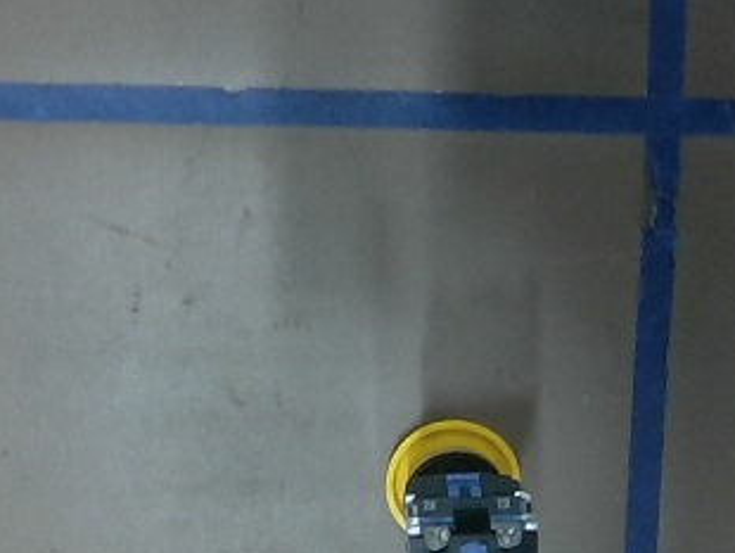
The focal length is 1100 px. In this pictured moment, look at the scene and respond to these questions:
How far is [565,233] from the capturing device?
1.006ft

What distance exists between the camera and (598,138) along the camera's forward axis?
0.30 metres

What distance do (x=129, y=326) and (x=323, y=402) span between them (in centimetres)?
5.9

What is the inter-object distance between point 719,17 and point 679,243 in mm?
62

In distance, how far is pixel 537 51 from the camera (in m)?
0.30

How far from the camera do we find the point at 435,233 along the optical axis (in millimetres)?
307

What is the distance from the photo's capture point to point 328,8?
0.30 m

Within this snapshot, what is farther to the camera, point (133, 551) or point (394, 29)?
point (133, 551)

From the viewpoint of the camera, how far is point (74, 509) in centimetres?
32.2

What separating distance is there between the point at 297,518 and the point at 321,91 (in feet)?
0.40

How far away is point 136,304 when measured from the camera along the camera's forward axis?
31.2 cm

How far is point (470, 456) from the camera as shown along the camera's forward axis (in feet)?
0.99

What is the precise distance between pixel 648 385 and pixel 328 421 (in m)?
0.09

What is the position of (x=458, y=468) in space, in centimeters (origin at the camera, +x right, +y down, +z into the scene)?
(2.5, 5.2, 29.6)

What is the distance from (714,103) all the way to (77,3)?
17.3 cm

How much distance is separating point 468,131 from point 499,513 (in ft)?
0.35

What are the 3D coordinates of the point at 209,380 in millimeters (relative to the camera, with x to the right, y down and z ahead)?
(-45, 30, 316)

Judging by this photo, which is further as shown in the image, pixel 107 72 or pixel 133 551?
pixel 133 551

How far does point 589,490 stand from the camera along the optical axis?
0.32 metres

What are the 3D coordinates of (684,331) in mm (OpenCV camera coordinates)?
(91, 16, 311)
